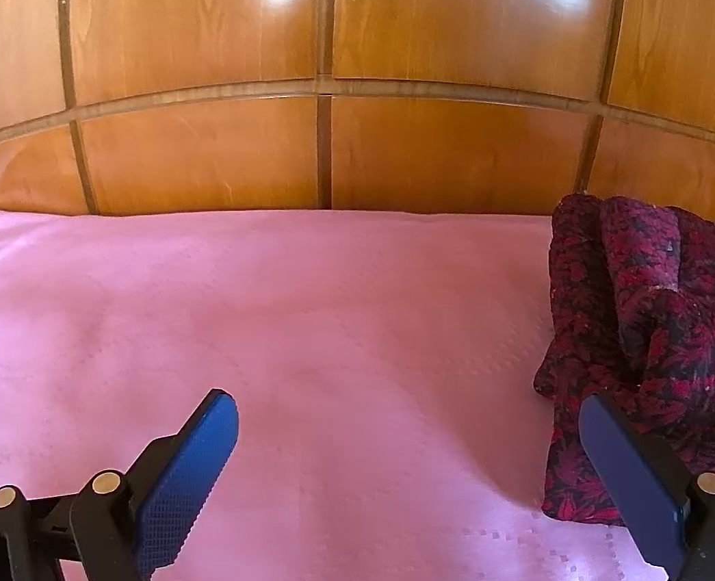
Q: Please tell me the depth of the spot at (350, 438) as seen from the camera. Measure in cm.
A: I'd say 26.2 cm.
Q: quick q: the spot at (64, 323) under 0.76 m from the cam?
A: Yes.
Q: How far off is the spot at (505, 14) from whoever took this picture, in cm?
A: The spot at (505, 14) sits about 43.3 cm away.
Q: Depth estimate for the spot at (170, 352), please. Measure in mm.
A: It's about 321 mm away.
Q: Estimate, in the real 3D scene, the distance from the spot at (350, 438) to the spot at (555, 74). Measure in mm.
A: Just about 527 mm.
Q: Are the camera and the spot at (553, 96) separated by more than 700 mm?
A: No.
